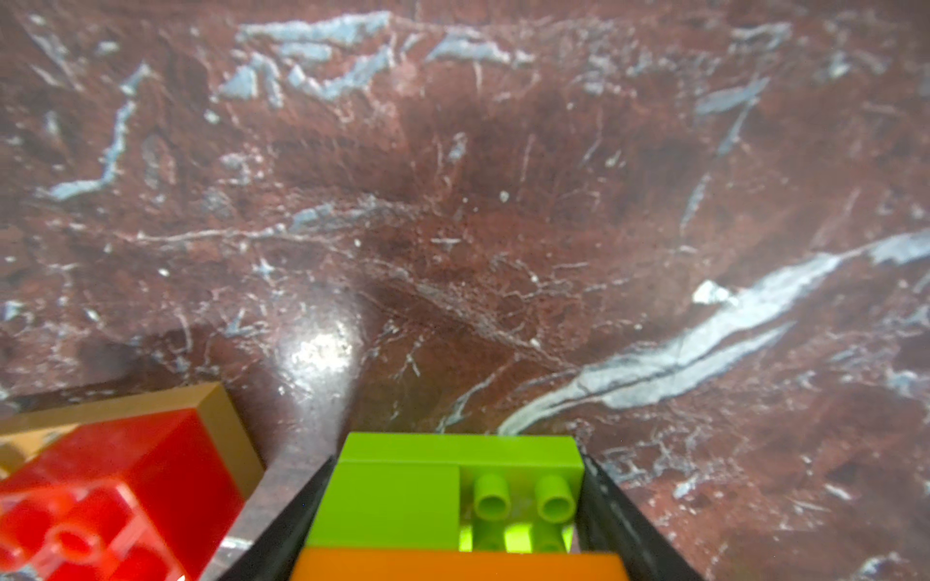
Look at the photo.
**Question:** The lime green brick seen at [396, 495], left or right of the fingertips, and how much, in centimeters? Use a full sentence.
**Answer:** The left-right offset of the lime green brick seen at [396, 495] with respect to the end effector is 1.5cm left.

